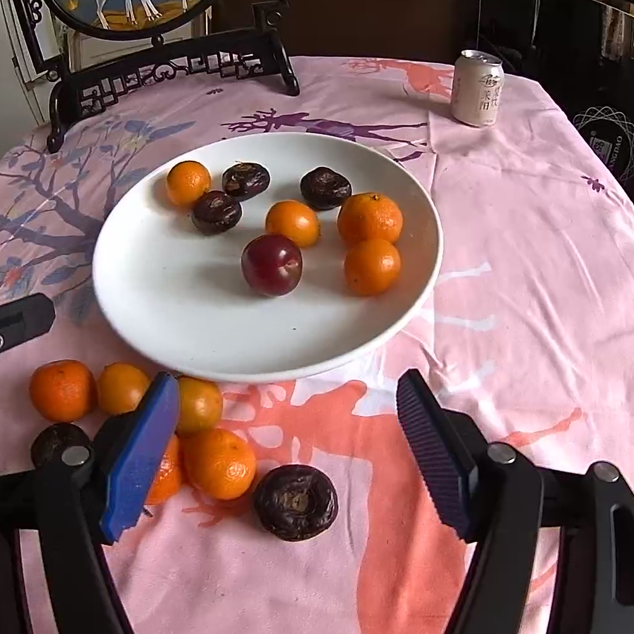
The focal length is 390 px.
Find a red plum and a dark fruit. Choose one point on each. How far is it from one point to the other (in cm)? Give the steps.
Red plum: pixel (271, 264), depth ≈ 24.2 cm
Dark fruit: pixel (296, 502), depth ≈ 16.2 cm
Offset in the image plane ≈ 11.5 cm
Depth offset = 24.2 - 16.2 = 8.0 cm
Distance = √(offset in the image plane² + depth offset²) = √(11.5² + 8.0²) = 14.0 cm
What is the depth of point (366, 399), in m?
0.214
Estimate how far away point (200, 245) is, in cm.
30.2
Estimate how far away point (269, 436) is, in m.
0.205
